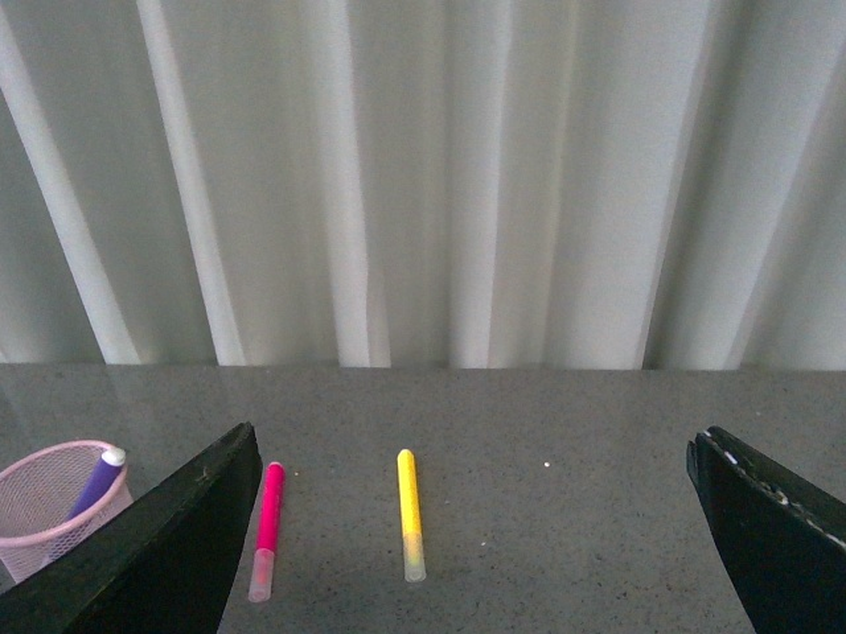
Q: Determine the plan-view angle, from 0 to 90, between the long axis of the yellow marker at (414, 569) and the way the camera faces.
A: 5 deg
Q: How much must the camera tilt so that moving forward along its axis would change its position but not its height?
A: 28 deg
